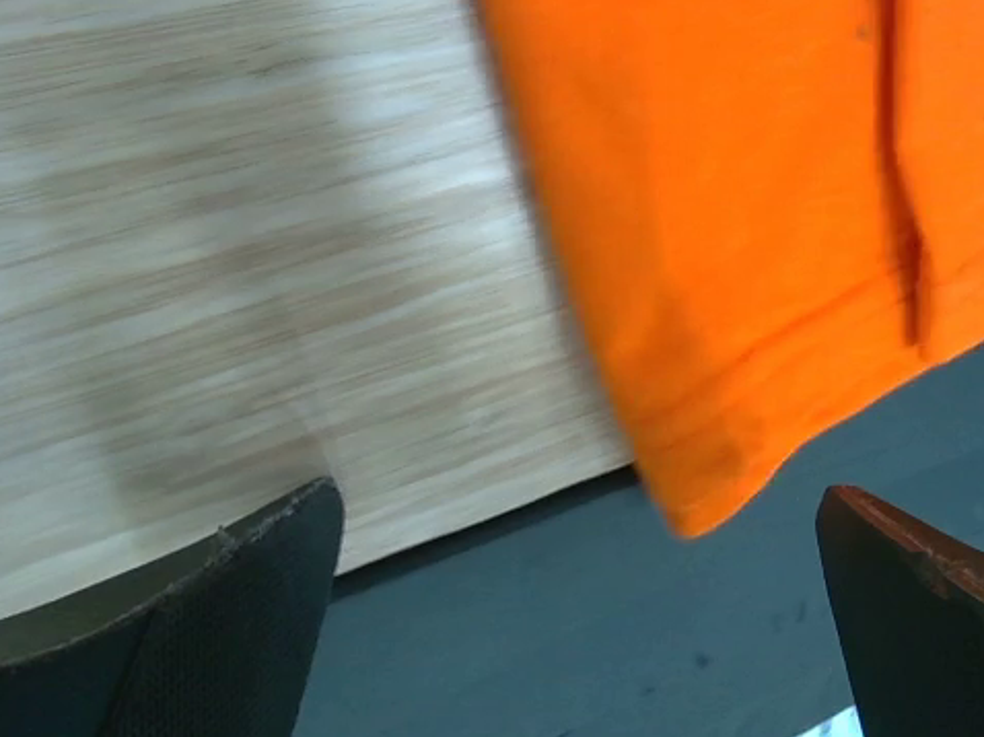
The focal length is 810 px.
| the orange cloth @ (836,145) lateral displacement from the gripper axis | 5 centimetres right |
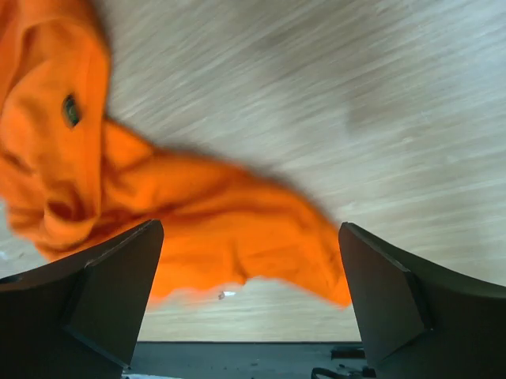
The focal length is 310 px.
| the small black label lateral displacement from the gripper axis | 13 centimetres left |
